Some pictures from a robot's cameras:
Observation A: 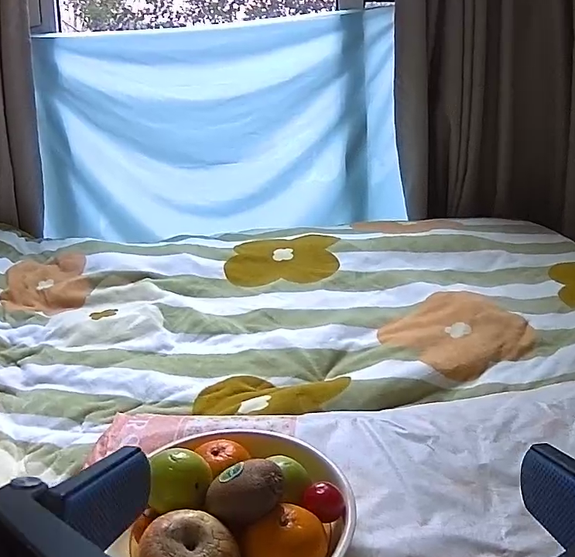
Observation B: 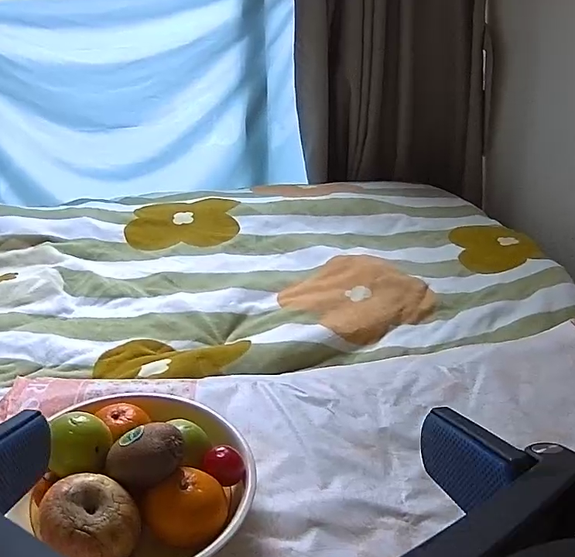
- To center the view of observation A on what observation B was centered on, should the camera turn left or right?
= right
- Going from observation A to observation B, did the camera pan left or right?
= right
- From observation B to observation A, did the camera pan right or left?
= left
